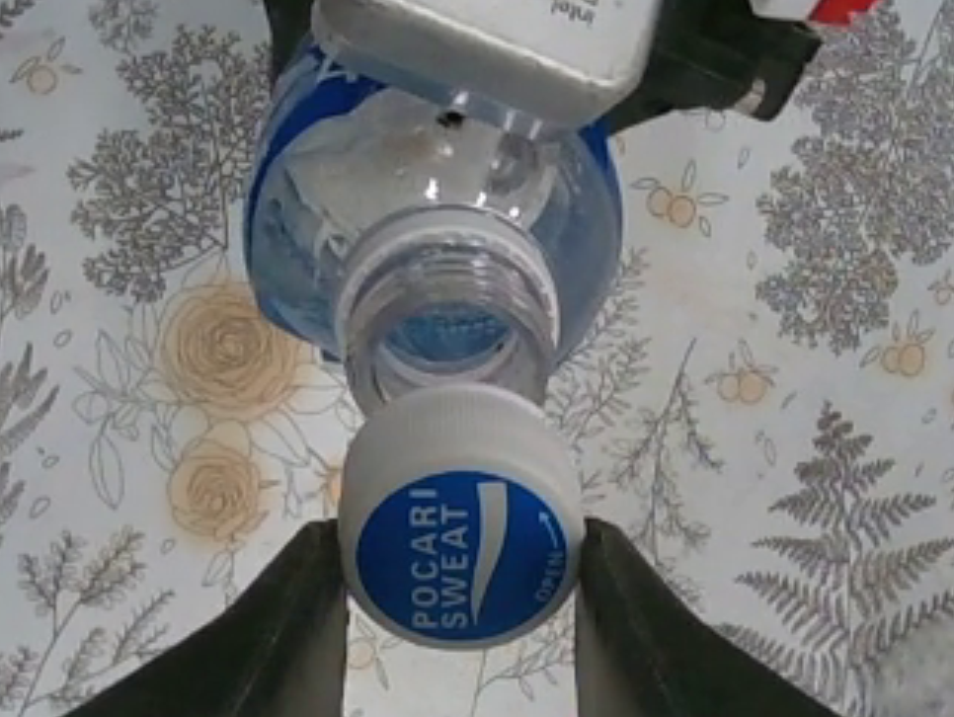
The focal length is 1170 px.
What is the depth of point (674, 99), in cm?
16.7
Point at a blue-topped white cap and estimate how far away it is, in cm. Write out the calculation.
Position in the image: (463, 522)
Opposite edges: (460, 383), (460, 647)
Span in the image = 647 - 383 = 264 px
True span: about 3.1 cm
Depth = focal length * true span / span in the image = 1170 * 3.1 / 264 = 13.7 cm
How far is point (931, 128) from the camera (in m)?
0.389
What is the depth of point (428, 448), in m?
0.133
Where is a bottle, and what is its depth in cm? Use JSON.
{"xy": [431, 241], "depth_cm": 15.3}
